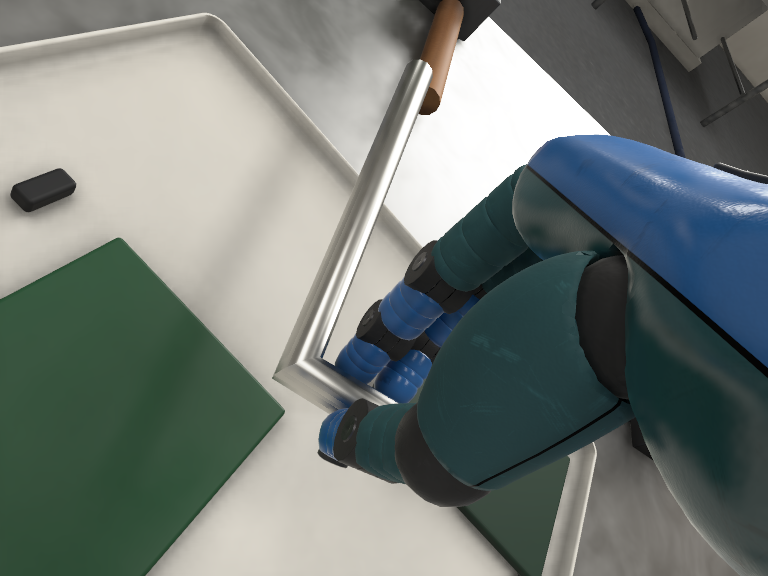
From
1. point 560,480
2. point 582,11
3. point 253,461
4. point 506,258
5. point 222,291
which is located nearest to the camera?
point 506,258

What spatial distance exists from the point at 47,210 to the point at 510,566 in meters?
0.268

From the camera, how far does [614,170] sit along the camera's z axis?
0.098m

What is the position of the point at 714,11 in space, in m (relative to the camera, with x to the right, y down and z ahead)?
(2.829, -2.367, 4.826)

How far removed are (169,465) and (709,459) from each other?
18.1 centimetres

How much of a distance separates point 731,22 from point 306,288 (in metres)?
5.949

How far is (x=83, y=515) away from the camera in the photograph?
0.575 feet

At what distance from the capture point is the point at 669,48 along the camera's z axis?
16.697 feet

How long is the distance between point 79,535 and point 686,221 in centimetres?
18.5

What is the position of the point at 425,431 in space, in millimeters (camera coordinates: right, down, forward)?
(8, 27, 105)

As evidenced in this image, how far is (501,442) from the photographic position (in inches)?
3.66

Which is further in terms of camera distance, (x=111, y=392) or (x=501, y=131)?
(x=501, y=131)

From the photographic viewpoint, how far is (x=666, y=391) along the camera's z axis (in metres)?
0.067

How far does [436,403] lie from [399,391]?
8.0 cm

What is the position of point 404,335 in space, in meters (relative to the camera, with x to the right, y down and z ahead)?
(0.006, 0.014, 0.167)

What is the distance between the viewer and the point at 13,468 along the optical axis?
6.68 inches

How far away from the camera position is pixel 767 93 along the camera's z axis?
7.244 m

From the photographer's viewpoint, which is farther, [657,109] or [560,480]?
[657,109]

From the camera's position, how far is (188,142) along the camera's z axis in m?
0.286

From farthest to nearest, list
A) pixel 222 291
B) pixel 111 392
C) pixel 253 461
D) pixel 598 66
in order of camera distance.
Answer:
pixel 598 66 → pixel 222 291 → pixel 253 461 → pixel 111 392

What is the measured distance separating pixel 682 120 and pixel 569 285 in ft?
16.366

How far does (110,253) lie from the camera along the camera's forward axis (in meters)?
0.222
